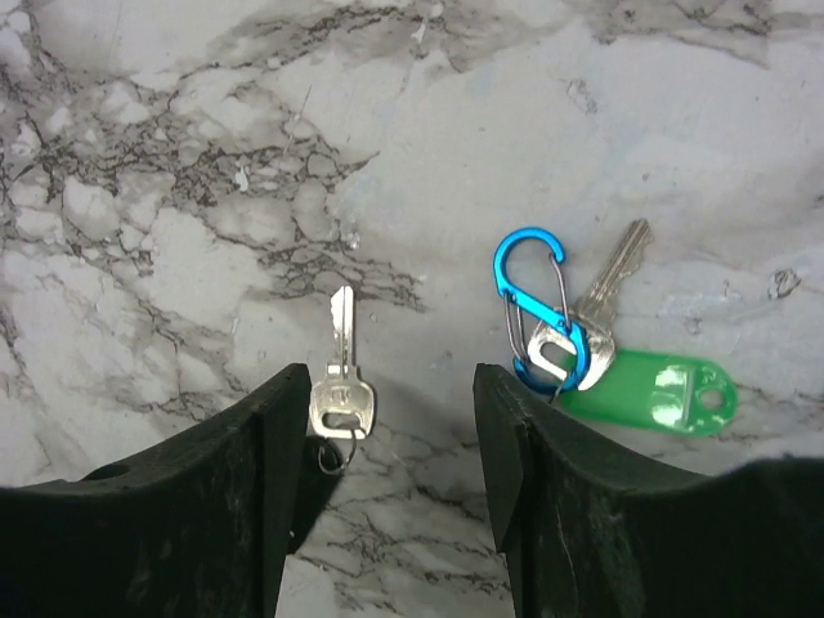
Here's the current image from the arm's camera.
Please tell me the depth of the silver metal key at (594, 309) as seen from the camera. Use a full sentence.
From the lens, the silver metal key at (594, 309) is about 15.1 cm away.
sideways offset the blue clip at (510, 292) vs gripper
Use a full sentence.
The lateral shift required before the jaws line up with the blue clip at (510, 292) is 3.7 cm right.
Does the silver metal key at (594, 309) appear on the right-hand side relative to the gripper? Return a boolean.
True
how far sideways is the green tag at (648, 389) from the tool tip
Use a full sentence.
The lateral shift required before the jaws line up with the green tag at (648, 389) is 7.4 cm right.
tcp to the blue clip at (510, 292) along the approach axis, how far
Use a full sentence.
The blue clip at (510, 292) lies ahead of the gripper tips, along the gripper axis, by 2.3 cm.
